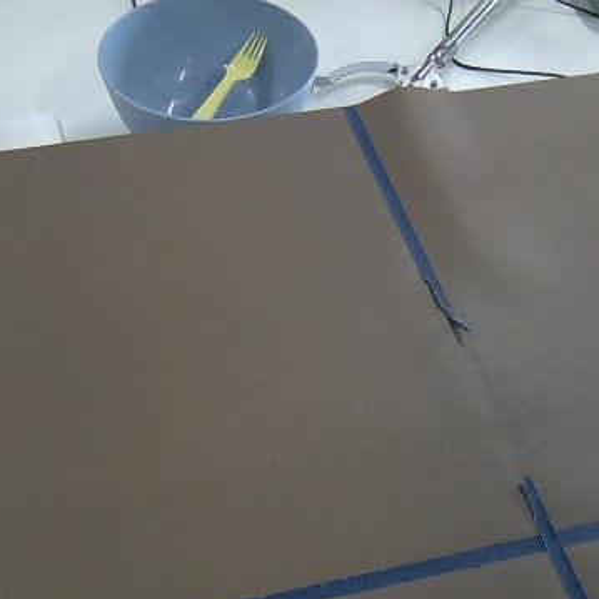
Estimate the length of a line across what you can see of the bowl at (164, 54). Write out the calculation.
Physical size ≈ 19.4 cm
Opposite edges: (100, 71), (316, 48)
Apparent size = √((316 - 100)² + (71 - 48)²) = 217 px
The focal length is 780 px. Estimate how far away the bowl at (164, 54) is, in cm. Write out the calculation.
Depth = focal length × physical size / apparent size = 780 × 19.4 / 217 = 69.7 cm
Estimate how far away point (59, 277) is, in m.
0.534
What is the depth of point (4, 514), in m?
0.438
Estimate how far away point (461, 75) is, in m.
0.838
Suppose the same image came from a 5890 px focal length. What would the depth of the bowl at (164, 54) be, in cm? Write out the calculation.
Depth = focal length × physical size / apparent size = 5890 × 19.4 / 217 = 526.6 cm
